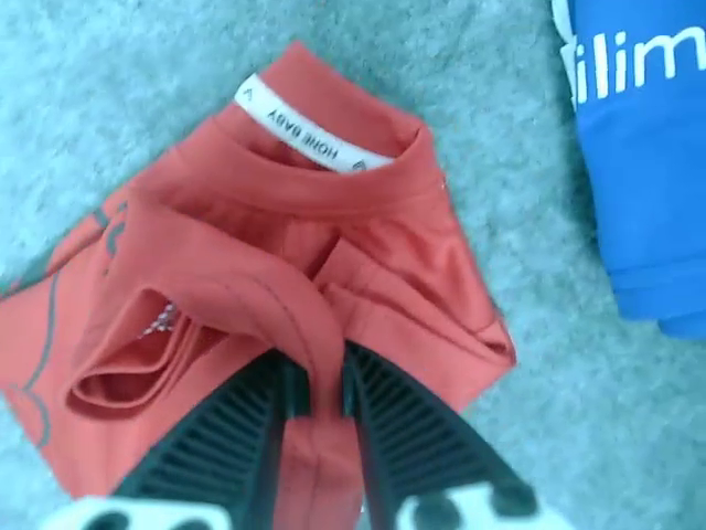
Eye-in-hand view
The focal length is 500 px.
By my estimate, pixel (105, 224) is 173mm from the camera.
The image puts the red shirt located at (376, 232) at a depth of 167mm.
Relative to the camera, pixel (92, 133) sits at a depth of 189mm.
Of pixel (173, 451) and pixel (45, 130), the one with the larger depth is pixel (45, 130).
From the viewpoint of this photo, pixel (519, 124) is 190mm away.
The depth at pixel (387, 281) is 167mm.
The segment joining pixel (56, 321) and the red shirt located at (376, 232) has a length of 109mm.
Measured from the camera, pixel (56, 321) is 163mm away.
